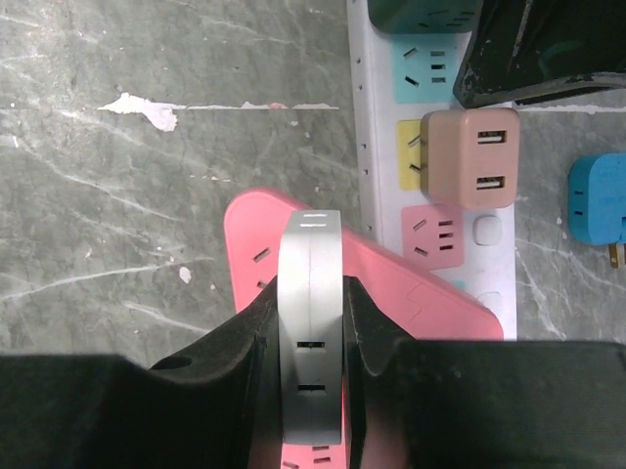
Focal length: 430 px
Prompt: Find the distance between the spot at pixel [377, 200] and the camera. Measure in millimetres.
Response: The camera is 207 millimetres from the spot at pixel [377, 200].

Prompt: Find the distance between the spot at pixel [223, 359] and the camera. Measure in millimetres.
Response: The camera is 79 millimetres from the spot at pixel [223, 359].

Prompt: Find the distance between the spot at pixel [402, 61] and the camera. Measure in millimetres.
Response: The camera is 200 millimetres from the spot at pixel [402, 61].

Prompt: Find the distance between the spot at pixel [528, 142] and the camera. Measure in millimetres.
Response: The camera is 251 millimetres from the spot at pixel [528, 142].

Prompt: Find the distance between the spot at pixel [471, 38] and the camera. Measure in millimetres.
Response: The camera is 161 millimetres from the spot at pixel [471, 38].

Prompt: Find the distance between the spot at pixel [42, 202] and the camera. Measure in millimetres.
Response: The camera is 207 millimetres from the spot at pixel [42, 202].

